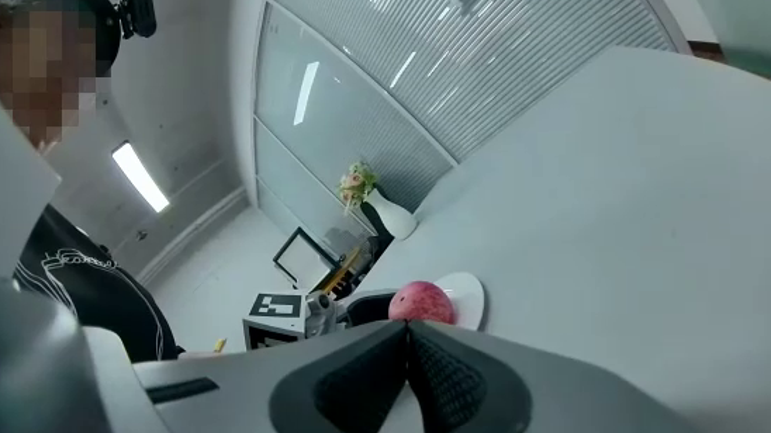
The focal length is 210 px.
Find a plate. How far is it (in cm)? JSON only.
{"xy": [463, 287], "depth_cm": 26.9}
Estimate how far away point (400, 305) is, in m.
0.223
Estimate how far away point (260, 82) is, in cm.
141.2
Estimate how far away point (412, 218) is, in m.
0.779
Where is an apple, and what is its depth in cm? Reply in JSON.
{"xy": [419, 300], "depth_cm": 21.7}
